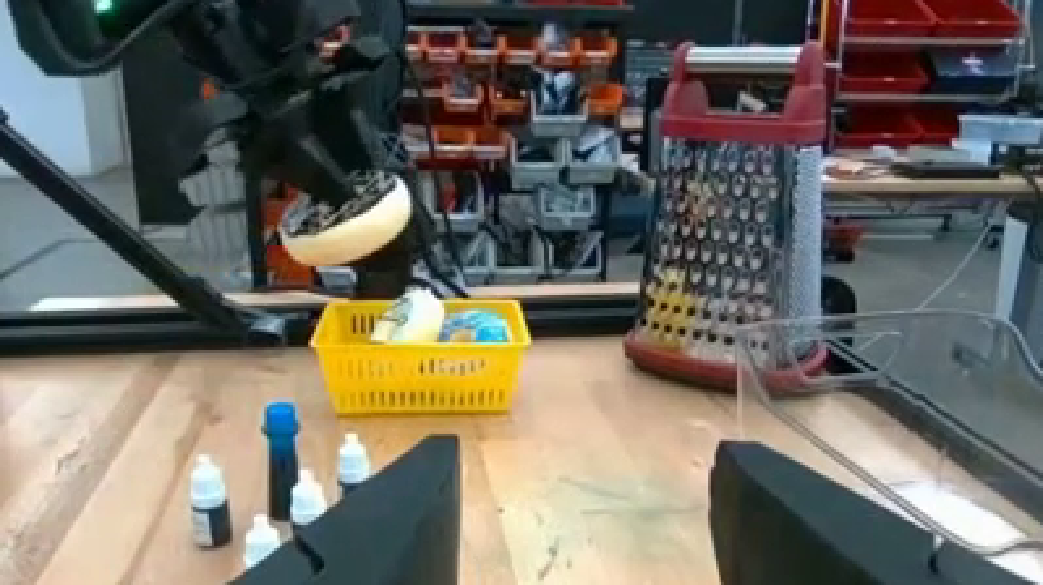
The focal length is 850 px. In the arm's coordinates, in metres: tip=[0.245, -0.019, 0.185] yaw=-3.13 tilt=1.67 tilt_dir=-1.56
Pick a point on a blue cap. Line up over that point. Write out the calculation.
Blue cap: at (278, 413)
Spot straight below the gripper: below the picture
Error right in the picture: about -0.128 m
Error up in the picture: about 0.328 m
Picture right, in the arm's axes = (cos(yaw), sin(yaw)) = (cos(-3.13), sin(-3.13)) = (-1.000, -0.012)
Picture up, in the arm's axes = (-sin(yaw), cos(yaw)) = (0.012, -1.000)
Move = error right * picture right + error up * picture up = -0.128 * (-1.000, -0.012) + 0.328 * (0.012, -1.000) = (0.132, -0.326) m
New position = tip + move = (0.245, -0.019) + (0.132, -0.326) = (0.377, -0.345) m
Distance to move = sqrt(0.132^2 + (-0.326)^2) = 0.352 m
Lined up already (within 0.02 m)? 0.352 >= 0.02, so no
